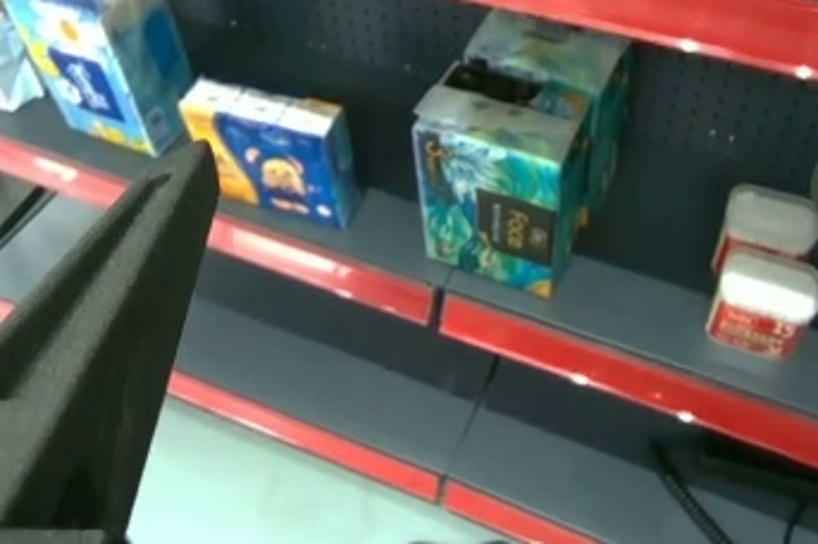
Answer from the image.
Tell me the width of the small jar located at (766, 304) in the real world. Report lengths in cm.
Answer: 7.8
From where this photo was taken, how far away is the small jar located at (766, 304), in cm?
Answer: 65.9
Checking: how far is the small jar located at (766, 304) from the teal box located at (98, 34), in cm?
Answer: 64.4
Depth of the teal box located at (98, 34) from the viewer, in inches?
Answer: 28.9
